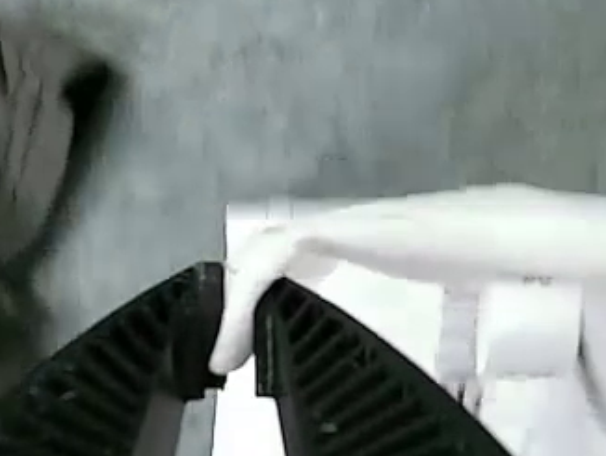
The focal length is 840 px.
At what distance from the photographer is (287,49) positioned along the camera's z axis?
0.23 metres

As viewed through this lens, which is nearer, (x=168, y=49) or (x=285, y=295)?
(x=285, y=295)

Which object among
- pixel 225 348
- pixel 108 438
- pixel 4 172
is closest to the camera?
pixel 108 438

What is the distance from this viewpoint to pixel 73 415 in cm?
9.5

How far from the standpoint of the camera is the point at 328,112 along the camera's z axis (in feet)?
0.76

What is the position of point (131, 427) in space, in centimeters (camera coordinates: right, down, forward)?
(-1.9, 2.2, 9.6)

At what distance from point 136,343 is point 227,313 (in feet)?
0.06

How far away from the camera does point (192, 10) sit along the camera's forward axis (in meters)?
0.23

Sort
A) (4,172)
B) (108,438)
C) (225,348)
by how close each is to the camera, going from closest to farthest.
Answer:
(108,438) < (225,348) < (4,172)

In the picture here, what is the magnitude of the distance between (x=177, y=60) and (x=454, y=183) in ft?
0.28

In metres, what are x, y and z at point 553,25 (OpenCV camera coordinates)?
(0.068, -0.055, 0.229)

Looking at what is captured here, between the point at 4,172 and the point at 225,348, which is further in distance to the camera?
the point at 4,172

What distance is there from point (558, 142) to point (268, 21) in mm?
86

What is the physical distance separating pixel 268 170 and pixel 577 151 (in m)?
0.08

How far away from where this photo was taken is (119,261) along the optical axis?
9.30 inches

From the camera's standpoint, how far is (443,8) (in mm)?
230

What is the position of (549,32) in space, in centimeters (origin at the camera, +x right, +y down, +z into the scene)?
(6.7, -5.3, 22.9)

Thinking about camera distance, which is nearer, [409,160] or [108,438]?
[108,438]

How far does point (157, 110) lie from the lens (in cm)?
23.3

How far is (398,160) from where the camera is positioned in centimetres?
23.2

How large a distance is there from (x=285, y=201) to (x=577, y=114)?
8.2cm

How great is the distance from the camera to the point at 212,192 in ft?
0.77

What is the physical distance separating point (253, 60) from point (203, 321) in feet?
0.41
